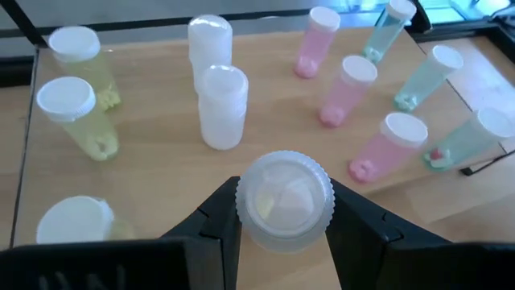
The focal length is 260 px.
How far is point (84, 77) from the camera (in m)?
0.17
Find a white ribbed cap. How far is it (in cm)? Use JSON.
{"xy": [65, 97], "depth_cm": 14.2}
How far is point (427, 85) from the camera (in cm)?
23.0
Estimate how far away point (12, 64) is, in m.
0.26
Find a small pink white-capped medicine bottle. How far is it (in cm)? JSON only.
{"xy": [324, 17], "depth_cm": 21.4}
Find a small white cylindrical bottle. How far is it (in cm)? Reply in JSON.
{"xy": [224, 80], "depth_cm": 16.3}
